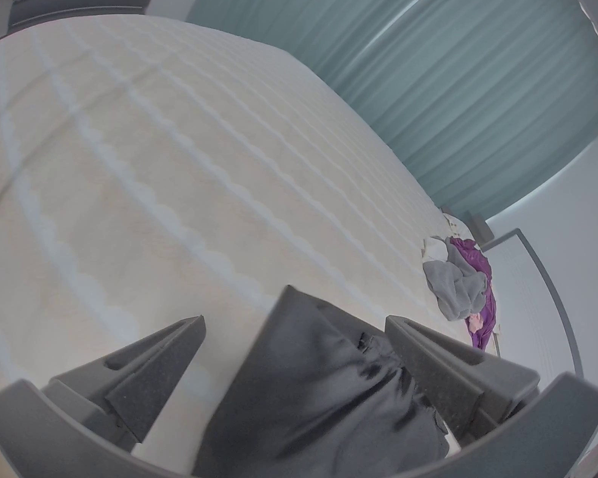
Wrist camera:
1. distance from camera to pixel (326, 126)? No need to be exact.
I'd estimate 48 cm.
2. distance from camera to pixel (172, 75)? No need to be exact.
I'd estimate 21 cm.
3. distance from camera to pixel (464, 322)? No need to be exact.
I'd estimate 49 cm.
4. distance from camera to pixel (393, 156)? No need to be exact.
I'd estimate 97 cm.
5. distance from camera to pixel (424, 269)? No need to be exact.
I'd estimate 42 cm.
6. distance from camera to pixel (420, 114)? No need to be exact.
I'd estimate 108 cm.
